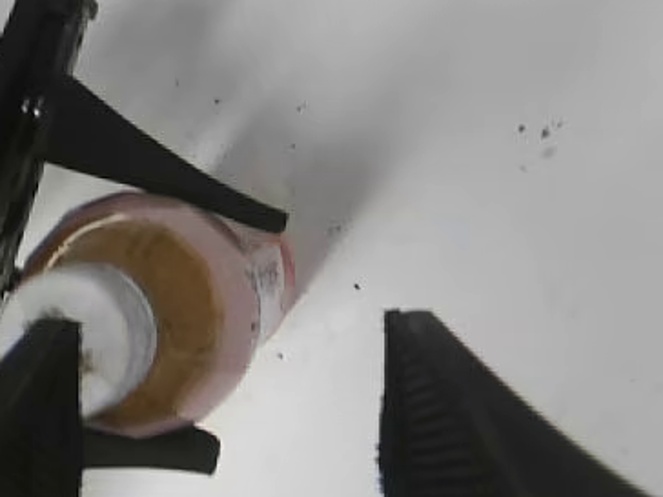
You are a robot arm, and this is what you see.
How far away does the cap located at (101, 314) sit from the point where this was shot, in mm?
About 171 mm from the camera.
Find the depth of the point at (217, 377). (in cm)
The camera is 22.1 cm from the point at (217, 377).
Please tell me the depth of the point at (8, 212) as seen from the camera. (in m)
Somewhere near 0.233 m.
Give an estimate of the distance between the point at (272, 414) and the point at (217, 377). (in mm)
172 mm
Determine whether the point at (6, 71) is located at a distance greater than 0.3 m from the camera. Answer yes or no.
No
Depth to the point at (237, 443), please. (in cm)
Close to 39.0 cm.
